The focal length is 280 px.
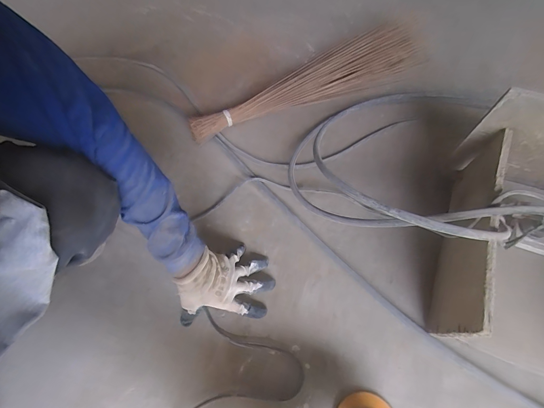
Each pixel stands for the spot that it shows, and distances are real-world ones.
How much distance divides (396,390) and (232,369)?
260 millimetres

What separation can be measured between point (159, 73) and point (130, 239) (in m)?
0.524

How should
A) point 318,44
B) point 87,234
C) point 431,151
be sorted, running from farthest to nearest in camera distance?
point 318,44 → point 431,151 → point 87,234

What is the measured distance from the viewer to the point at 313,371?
45.9cm

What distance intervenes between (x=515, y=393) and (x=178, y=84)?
98.1 centimetres

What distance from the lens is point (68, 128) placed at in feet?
0.929

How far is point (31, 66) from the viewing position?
0.835 ft

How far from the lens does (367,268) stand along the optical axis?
53.6 cm

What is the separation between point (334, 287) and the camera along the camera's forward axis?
1.710 feet

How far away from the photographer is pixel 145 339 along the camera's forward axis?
498mm

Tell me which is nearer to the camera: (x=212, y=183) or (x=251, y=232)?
(x=251, y=232)

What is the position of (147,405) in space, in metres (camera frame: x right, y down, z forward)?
(-0.197, 0.320, 0.449)

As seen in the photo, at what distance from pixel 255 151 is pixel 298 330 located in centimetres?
41.1

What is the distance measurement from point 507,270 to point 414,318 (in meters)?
0.217

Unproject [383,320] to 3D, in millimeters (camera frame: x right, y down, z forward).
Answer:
(191, 199, 484)

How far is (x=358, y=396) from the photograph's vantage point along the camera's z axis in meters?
0.436

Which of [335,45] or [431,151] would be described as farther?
[335,45]

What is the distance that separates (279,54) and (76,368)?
0.917m

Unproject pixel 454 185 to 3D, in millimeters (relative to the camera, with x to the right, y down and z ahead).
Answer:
(369, -37, 572)

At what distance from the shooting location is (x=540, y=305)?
0.491 metres

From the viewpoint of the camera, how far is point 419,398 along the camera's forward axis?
1.407 ft

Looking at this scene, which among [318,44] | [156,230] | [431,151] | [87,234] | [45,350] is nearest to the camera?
[87,234]

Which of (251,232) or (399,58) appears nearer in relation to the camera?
(251,232)
